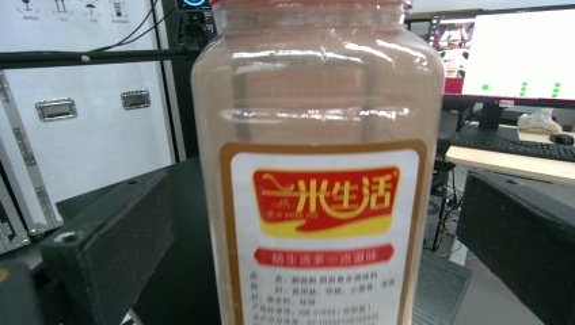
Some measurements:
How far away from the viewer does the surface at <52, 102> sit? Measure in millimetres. 1484
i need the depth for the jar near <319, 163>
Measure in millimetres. 76
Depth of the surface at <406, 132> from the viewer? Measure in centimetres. 7.7
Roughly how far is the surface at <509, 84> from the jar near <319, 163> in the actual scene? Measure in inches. 56.4
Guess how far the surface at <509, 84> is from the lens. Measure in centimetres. 116.5
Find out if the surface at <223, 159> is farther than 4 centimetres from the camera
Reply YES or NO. YES
